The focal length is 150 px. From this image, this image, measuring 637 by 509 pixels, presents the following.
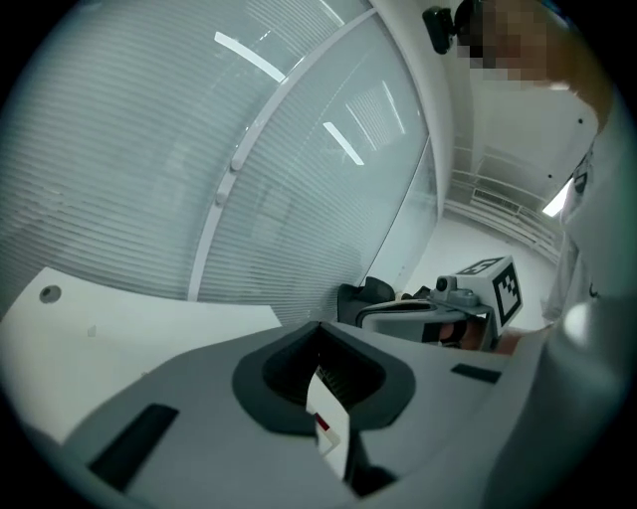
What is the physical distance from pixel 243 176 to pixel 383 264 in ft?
4.078

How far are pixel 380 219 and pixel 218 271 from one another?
928 millimetres

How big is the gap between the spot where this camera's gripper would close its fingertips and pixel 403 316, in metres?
0.068

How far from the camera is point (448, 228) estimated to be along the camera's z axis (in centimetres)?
239.0

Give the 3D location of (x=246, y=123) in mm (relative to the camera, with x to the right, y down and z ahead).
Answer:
(-196, -351, 307)

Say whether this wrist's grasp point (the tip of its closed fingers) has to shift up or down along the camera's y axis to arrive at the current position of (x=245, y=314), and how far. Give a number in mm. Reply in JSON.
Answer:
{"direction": "down", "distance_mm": 157}

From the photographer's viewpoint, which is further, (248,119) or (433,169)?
(433,169)

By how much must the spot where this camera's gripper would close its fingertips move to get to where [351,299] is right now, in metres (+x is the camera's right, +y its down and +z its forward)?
(0.201, 0.245, 0.812)

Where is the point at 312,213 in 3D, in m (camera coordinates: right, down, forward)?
(-0.028, -0.160, 0.587)

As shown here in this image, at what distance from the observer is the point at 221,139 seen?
0.955 feet

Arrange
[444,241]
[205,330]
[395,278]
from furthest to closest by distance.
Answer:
[444,241], [395,278], [205,330]

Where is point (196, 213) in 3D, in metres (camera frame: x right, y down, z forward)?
(-0.327, -0.107, 0.330)

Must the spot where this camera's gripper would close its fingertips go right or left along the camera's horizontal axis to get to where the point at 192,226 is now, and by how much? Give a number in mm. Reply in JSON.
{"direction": "left", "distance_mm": 352}

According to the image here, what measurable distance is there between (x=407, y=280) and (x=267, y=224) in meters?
2.560

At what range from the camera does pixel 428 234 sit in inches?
85.95

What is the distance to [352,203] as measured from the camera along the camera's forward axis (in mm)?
711

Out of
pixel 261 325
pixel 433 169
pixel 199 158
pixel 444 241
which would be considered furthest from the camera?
pixel 444 241

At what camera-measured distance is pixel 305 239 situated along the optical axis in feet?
2.038

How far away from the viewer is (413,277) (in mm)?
2364

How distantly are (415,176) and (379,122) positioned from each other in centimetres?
65.1

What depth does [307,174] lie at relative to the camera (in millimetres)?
499

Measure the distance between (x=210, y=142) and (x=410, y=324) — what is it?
1.708ft

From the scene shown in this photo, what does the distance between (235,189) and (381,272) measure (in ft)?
4.264

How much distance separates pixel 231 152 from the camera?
12.72 inches

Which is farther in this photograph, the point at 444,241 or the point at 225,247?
the point at 444,241

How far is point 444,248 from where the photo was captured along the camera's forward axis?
7.579 ft

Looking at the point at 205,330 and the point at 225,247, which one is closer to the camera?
the point at 205,330
